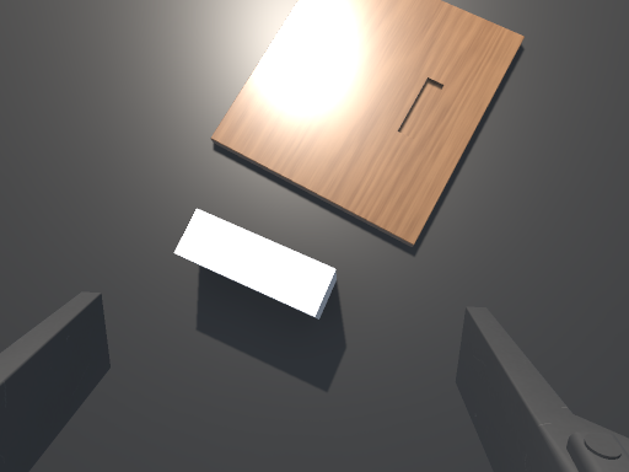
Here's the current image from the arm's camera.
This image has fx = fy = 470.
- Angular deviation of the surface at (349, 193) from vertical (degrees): 90
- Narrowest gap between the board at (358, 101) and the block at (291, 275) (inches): 2
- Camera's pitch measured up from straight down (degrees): 12
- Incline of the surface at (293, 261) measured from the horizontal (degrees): 0
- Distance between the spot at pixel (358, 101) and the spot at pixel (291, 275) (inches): 6
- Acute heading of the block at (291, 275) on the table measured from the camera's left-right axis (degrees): 24
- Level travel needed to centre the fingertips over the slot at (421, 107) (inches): 7
